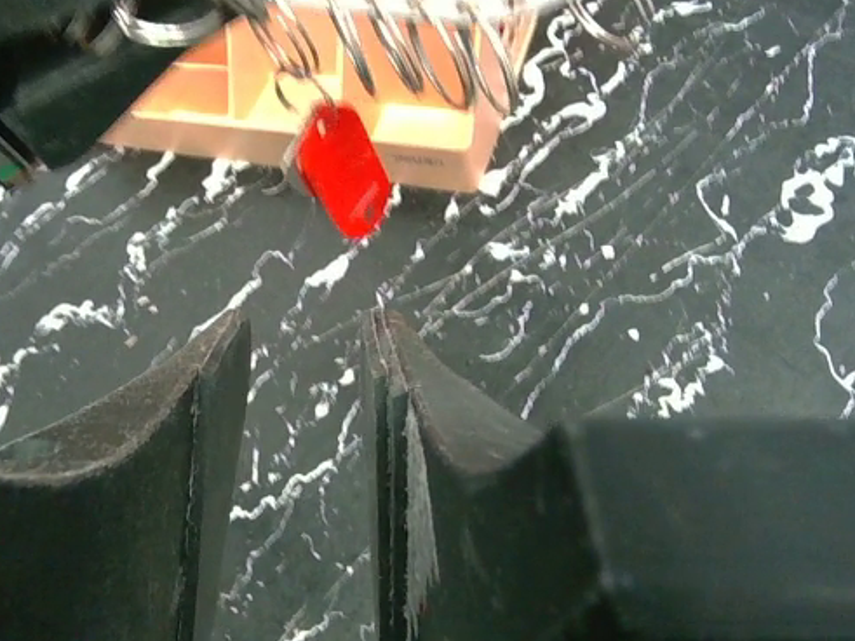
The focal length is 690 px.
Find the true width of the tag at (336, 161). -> That'd be about 1.9 cm.
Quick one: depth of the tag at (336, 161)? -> About 17.1 cm.
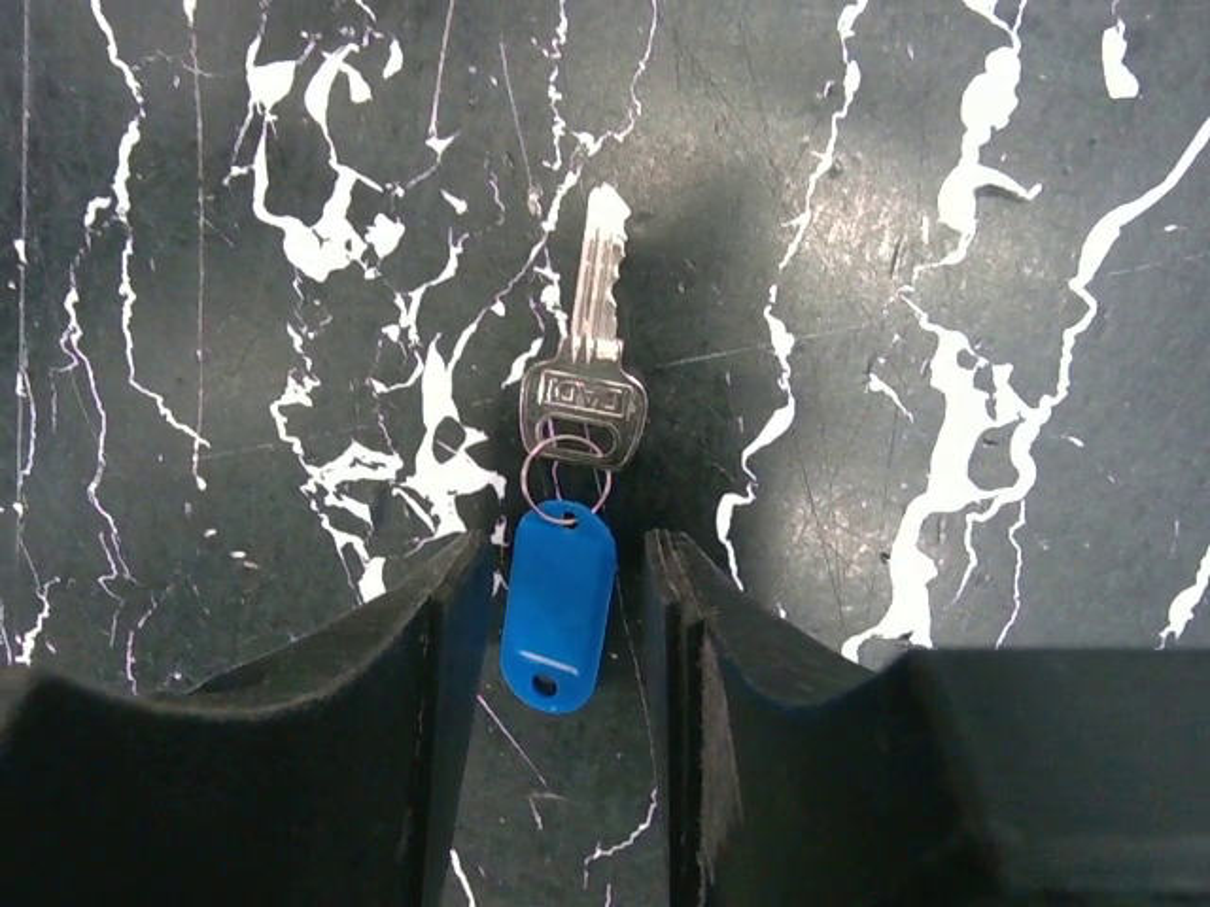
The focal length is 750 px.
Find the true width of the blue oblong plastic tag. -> That'd be about 2.1 cm.
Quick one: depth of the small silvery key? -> About 14.5 cm.
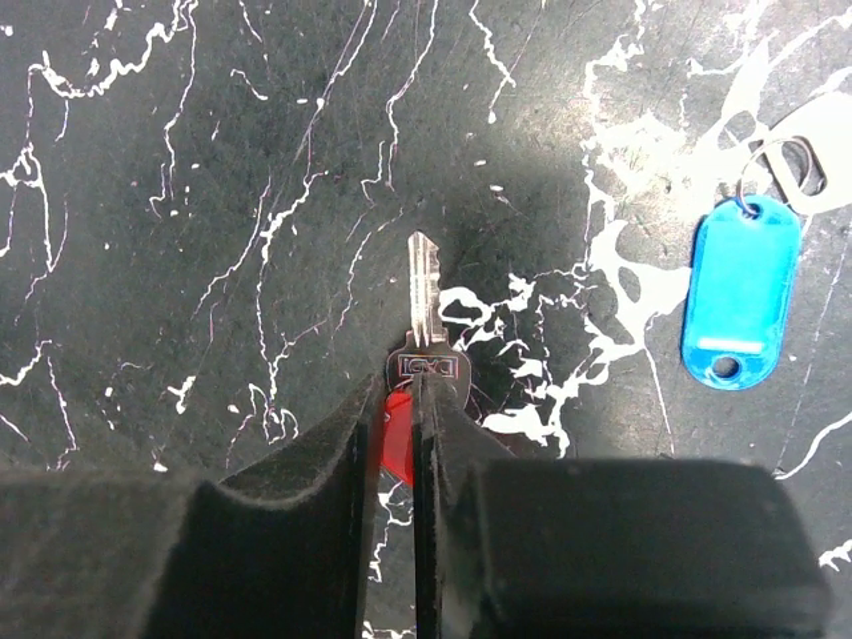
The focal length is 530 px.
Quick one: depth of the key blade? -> About 14.8 cm.
